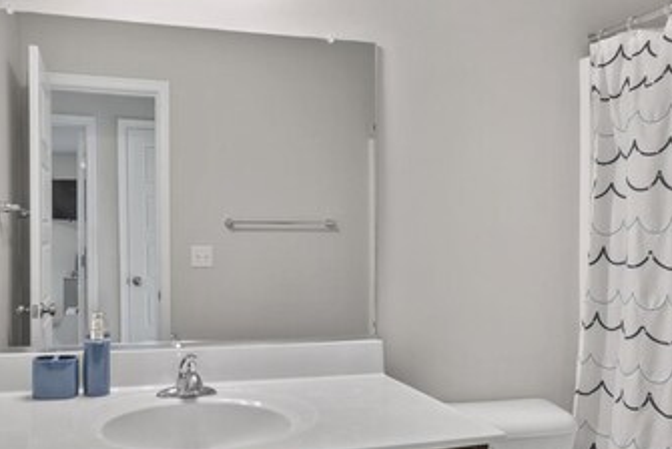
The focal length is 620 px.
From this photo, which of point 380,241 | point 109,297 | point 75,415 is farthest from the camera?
point 380,241

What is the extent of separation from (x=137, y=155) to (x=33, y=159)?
27 centimetres

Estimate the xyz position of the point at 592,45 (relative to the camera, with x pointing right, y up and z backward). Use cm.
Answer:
(81, 58, -217)

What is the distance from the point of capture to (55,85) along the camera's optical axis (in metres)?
1.54

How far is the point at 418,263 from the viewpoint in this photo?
196 centimetres

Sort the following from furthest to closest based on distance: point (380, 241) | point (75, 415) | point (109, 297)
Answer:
point (380, 241) → point (109, 297) → point (75, 415)

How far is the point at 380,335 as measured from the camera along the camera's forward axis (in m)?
1.89

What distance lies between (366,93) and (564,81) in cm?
72

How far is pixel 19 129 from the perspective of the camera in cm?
149

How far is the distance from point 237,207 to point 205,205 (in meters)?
0.09

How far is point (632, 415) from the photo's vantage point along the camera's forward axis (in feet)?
6.41

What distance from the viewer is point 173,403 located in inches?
56.6

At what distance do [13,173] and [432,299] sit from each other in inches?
50.2

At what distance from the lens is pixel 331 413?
143 centimetres

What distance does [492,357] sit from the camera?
206 cm

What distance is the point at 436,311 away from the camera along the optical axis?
1.98 m

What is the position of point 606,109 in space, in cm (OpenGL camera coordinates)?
(83, 36, -211)

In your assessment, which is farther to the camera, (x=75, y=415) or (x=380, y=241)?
(x=380, y=241)

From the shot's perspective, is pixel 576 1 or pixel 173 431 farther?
pixel 576 1

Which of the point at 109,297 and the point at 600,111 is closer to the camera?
the point at 109,297

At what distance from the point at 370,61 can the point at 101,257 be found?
97 cm

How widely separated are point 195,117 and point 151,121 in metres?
0.12

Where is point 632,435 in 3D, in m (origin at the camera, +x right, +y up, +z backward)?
(0.84, -0.62, -1.95)
